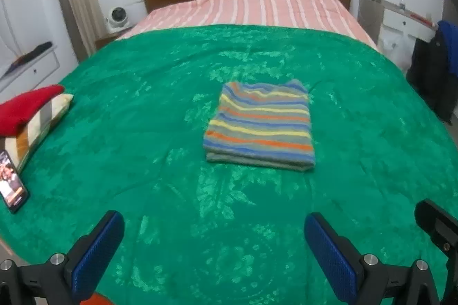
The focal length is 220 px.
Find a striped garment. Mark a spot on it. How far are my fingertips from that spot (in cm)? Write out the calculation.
Where the fingertips would meet: at (213, 209), depth ≈ 13.1 cm
Striped garment: at (260, 126), depth ≈ 39.8 cm
Forward = object depth − fingertip depth = 39.8 − 13.1 = 26.7 cm
Right of the fingertips ≈ 8.8 cm
Down from the fingertips ≈ -8.8 cm
Total distance = √(forward² + right² + down²) = √(26.7² + 8.8² + (-8.8)²) = 29.5 cm
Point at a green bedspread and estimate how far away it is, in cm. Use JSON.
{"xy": [153, 138], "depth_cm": 40.6}
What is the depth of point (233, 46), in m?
0.736
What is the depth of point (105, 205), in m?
0.308
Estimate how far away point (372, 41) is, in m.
0.927
